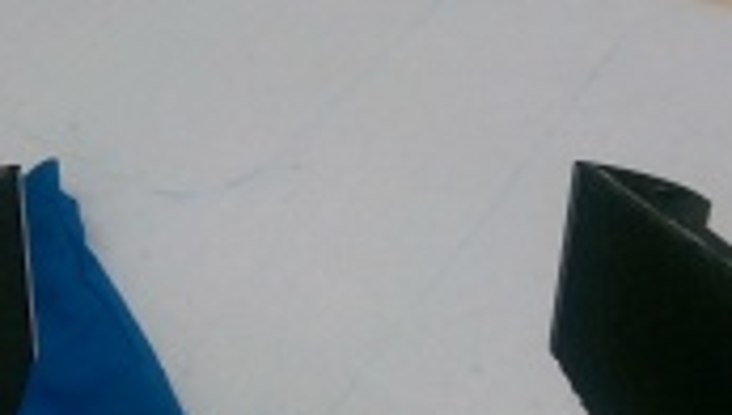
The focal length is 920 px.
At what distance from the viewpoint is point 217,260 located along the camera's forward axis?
0.279m

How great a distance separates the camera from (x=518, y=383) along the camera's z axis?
0.248 meters

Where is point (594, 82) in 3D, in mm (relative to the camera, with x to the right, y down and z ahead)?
(78, -44, 345)

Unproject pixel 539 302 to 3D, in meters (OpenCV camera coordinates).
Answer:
(0.047, 0.027, 0.269)

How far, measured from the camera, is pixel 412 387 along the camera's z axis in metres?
0.245

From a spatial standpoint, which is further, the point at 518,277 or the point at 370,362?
the point at 518,277

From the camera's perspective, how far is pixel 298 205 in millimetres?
297

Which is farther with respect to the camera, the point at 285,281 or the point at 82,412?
the point at 285,281

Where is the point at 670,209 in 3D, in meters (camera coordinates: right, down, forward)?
(0.028, 0.000, 0.093)

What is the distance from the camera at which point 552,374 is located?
0.819 ft

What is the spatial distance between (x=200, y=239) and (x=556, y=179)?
0.114 meters

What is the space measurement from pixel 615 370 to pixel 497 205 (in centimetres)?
20.1

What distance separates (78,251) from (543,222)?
141mm

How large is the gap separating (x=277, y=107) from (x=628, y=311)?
0.251 meters

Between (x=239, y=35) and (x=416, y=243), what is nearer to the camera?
(x=416, y=243)

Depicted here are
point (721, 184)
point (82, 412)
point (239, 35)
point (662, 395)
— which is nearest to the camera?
point (662, 395)

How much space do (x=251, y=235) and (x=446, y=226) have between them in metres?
0.060

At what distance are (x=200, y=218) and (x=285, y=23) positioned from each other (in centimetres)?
11.7

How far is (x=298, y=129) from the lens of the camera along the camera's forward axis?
32.7 cm

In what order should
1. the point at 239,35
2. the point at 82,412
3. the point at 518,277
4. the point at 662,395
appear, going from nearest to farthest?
the point at 662,395
the point at 82,412
the point at 518,277
the point at 239,35

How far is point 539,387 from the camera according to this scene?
0.246m

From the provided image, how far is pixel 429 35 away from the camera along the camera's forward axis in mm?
370

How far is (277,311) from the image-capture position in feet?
0.866
